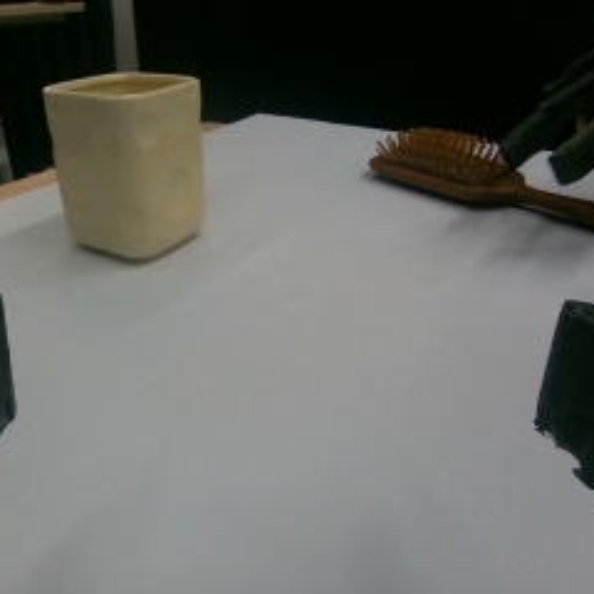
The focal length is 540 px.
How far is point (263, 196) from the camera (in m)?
0.478
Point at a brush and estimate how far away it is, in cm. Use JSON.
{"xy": [466, 159], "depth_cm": 45.0}
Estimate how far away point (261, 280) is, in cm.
34.5
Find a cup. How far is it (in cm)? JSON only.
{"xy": [124, 159], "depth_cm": 32.8}
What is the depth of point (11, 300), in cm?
33.0
